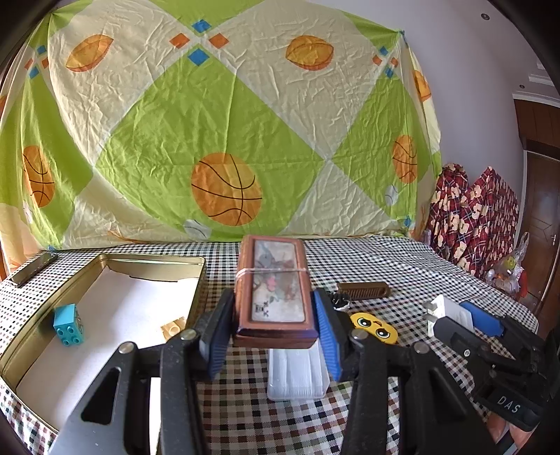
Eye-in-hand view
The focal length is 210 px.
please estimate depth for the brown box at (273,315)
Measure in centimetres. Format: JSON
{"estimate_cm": 10.0}
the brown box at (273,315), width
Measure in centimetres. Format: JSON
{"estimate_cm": 4.0}
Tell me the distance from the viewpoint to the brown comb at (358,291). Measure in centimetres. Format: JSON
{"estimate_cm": 30.0}
